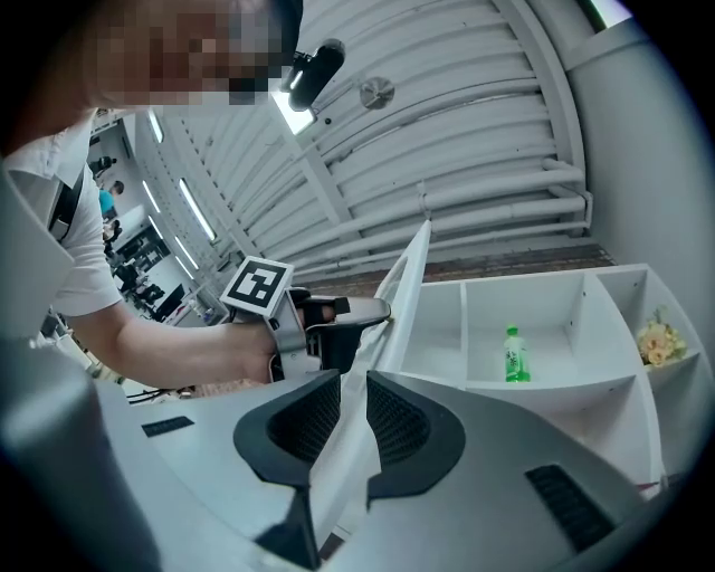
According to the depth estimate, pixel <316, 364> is 0.16 m from the camera.
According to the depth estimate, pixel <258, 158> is 1.46 m from the camera.
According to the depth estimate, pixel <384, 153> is 1.10 m from the camera.
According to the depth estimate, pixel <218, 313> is 2.20 m from the camera.
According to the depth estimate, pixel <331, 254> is 1.48 m from the camera.
